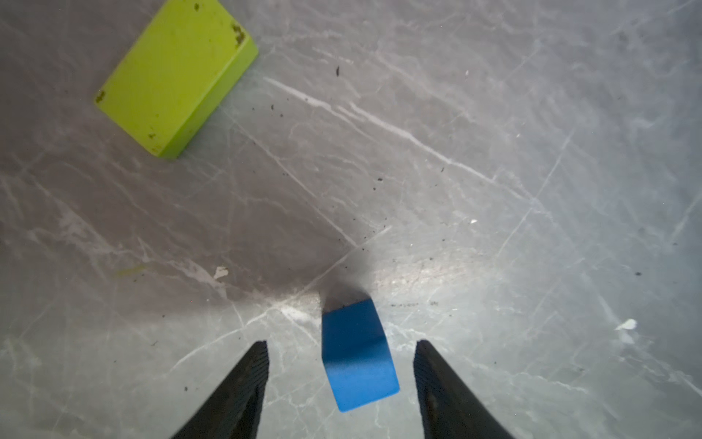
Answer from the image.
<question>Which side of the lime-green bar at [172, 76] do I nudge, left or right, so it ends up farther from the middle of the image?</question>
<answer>Right</answer>
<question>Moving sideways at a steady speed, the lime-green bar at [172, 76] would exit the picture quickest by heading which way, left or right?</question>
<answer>Left</answer>
